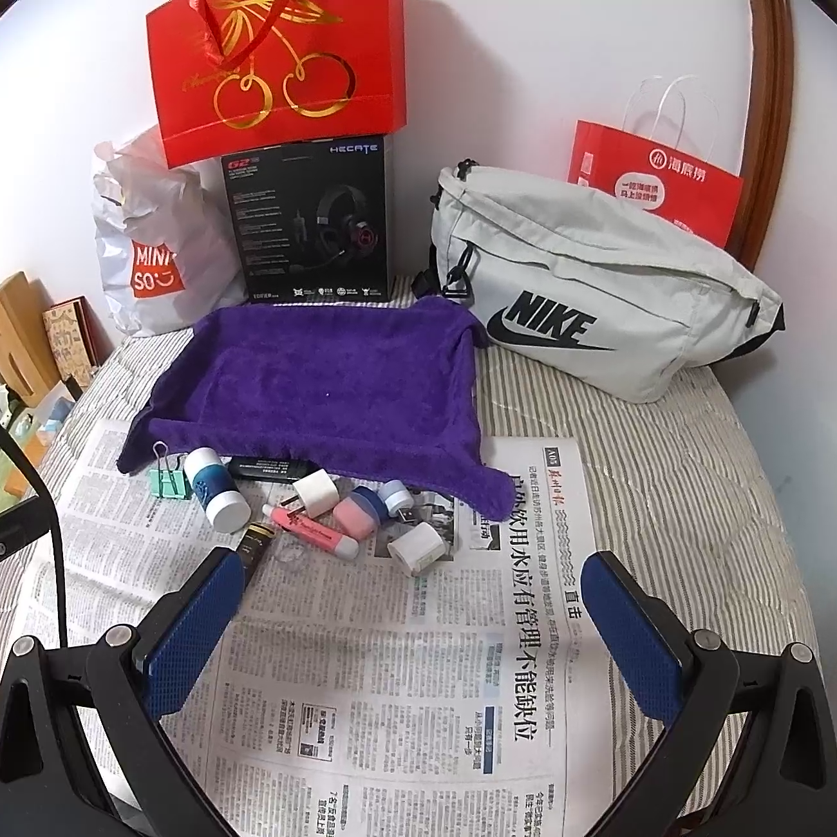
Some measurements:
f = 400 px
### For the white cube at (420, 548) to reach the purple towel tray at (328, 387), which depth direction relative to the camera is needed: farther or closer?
Farther

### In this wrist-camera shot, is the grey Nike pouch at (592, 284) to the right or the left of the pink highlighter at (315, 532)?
Right

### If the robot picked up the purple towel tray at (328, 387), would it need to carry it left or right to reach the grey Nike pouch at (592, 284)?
Right

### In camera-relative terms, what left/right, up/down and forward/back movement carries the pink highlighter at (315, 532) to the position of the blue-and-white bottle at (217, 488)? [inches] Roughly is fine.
3 in left; 1 in up; 0 in back

